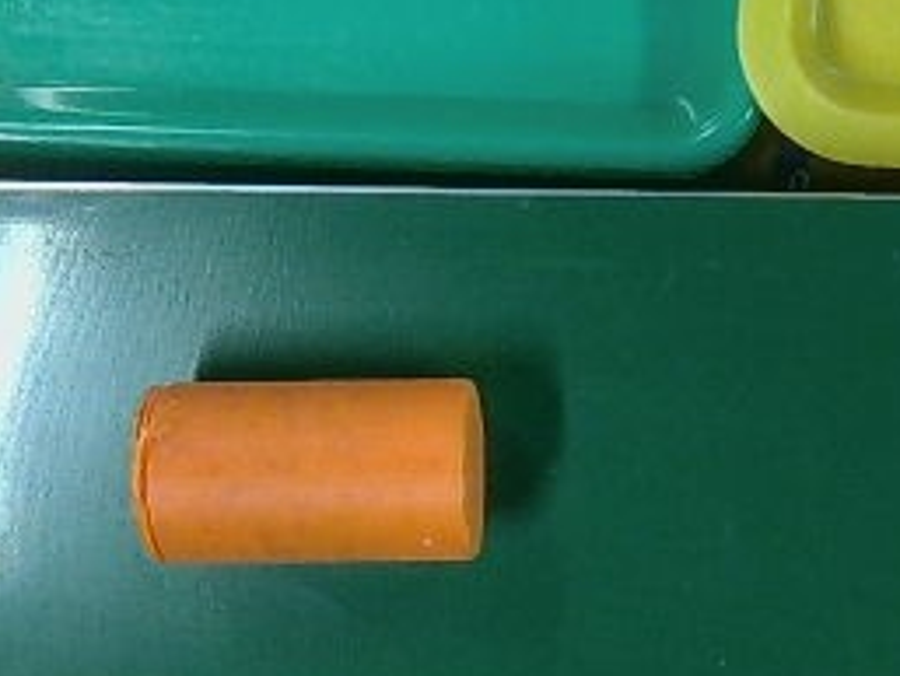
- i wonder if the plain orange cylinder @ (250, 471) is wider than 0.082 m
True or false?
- False
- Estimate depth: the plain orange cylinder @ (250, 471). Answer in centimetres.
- 39 cm
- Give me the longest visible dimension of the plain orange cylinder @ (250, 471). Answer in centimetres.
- 8 cm
